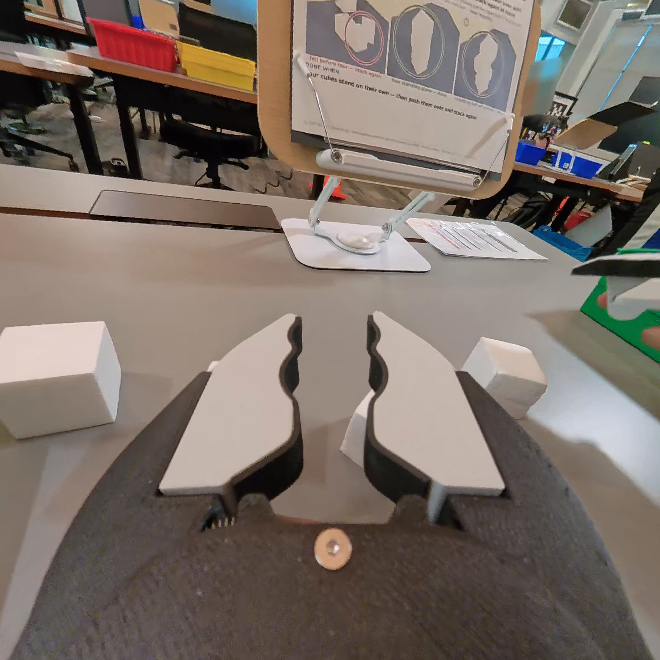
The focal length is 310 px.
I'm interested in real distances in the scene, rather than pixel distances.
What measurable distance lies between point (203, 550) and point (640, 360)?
572 millimetres

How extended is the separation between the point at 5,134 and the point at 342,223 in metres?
2.754

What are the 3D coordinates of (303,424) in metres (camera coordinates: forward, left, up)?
(0.233, 0.019, -0.073)

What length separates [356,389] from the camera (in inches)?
10.66

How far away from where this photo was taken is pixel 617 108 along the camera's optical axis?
6.148ft

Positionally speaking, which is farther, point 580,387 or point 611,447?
point 580,387

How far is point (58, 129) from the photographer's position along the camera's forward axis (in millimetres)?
3001

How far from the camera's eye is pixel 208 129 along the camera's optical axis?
1.943 meters

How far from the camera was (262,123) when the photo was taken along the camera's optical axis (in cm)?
31.7

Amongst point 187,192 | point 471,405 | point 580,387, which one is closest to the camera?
point 471,405

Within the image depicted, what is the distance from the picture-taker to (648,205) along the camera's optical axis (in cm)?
135.3

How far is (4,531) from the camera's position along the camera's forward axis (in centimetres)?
15.3

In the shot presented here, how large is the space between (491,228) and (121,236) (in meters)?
0.773

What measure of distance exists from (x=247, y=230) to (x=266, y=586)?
0.503 metres

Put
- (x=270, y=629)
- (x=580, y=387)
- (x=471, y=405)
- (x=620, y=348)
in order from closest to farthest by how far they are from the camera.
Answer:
(x=270, y=629) < (x=471, y=405) < (x=580, y=387) < (x=620, y=348)

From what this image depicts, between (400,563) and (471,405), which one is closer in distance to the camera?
(400,563)

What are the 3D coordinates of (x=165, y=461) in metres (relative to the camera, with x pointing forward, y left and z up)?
(0.068, 0.036, -0.029)

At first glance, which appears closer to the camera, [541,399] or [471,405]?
[471,405]

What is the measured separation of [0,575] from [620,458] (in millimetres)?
430

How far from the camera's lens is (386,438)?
0.234ft

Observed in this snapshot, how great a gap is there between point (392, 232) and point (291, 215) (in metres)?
0.192

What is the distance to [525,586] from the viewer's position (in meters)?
0.043

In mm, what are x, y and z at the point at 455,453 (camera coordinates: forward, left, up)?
(67, -28, -28)
